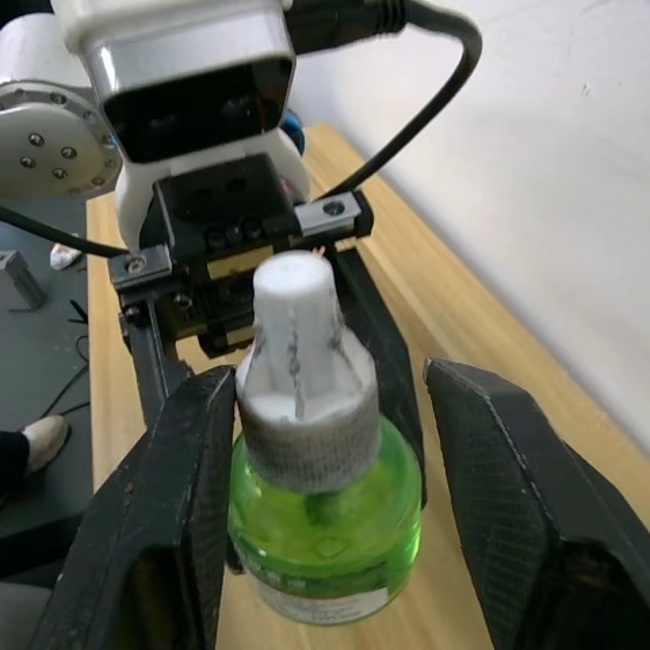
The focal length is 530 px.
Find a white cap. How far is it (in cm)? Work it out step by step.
Pixel: (308, 396)
Edges: (291, 252), (318, 491)
Size in the image = √((318 - 291)² + (491 - 252)²) = 241 px
Real size ≈ 4.3 cm
Distance from the camera = focal length · real size / size in the image = 530 · 4.3 / 241 = 9.5 cm
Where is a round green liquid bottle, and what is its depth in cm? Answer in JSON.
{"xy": [329, 555], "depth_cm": 10.1}
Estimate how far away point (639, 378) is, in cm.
28.7
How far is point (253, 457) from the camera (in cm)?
9.7
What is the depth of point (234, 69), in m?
0.107
